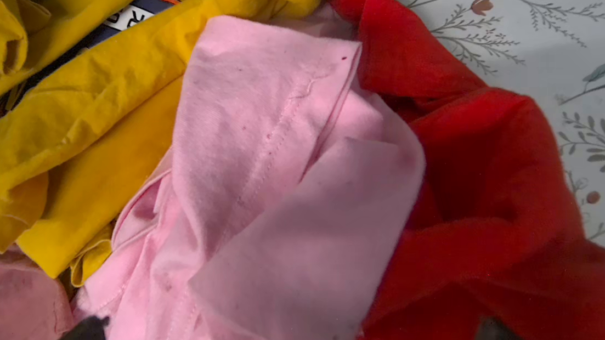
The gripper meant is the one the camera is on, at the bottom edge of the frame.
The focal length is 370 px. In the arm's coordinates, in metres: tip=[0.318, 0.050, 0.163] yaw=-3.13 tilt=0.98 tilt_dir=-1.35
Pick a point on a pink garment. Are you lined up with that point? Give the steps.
Pink garment: at (257, 232)
Spot straight below the gripper: (316, 336)
Gap right in the image ≈ -0.019 m
Gap up in the image ≈ 0.031 m
Image right, in the arm's axes = (cos(yaw), sin(yaw)) = (cos(-3.13), sin(-3.13)) = (-1.000, -0.012)
Image up, in the arm's axes = (-sin(yaw), cos(yaw)) = (0.012, -1.000)
Move = gap right · image right + gap up · image up = -0.019 · (-1.000, -0.012) + 0.031 · (0.012, -1.000) = (0.019, -0.031) m
New position = tip + move = (0.318, 0.050) + (0.019, -0.031) = (0.337, 0.019) m
Distance to move = √(0.019² + (-0.031)²) = 0.036 m
Lined up (within 0.02 m)? 0.036 ≥ 0.02, so no
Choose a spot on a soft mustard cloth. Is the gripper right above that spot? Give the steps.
Soft mustard cloth: at (49, 173)
Spot straight below the gripper: (316, 336)
Gap right in the image ≈ -0.134 m
Gap up in the image ≈ 0.069 m
Image right, in the arm's axes = (cos(yaw), sin(yaw)) = (cos(-3.13), sin(-3.13)) = (-1.000, -0.012)
Image up, in the arm's axes = (-sin(yaw), cos(yaw)) = (0.012, -1.000)
Move = gap right · image right + gap up · image up = -0.134 · (-1.000, -0.012) + 0.069 · (0.012, -1.000) = (0.135, -0.067) m
New position = tip + move = (0.318, 0.050) + (0.135, -0.067) = (0.453, -0.017) m
Distance to move = √(0.135² + (-0.067)²) = 0.151 m
Lined up (within 0.02 m)? 0.151 ≥ 0.02, so no
